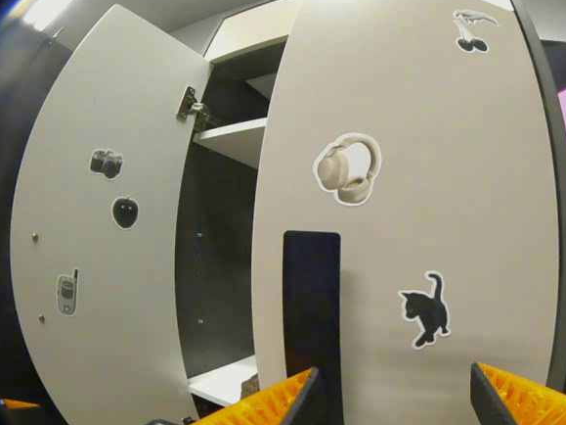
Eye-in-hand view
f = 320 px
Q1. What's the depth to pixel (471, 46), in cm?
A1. 24.5 cm

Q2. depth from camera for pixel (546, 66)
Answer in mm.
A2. 218 mm

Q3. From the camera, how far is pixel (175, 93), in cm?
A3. 44.4 cm

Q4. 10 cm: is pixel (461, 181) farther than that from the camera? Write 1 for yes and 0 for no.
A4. 1

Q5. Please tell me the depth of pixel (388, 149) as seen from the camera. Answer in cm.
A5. 24.7 cm

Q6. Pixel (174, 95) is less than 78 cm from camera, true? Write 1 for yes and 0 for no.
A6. 1

